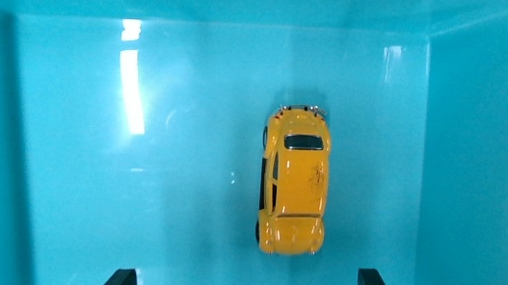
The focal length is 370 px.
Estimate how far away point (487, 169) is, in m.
0.24
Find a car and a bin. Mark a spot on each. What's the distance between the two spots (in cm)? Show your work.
Car: at (294, 182), depth ≈ 23.9 cm
Bin: at (485, 189), depth ≈ 23.9 cm
Offset in the image plane ≈ 12.3 cm
Depth offset = 23.9 - 23.9 = 0.0 cm
Distance = √(offset in the image plane² + depth offset²) = √(12.3² + 0.0²) = 12.3 cm
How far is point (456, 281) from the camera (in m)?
0.27
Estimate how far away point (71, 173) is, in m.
0.25
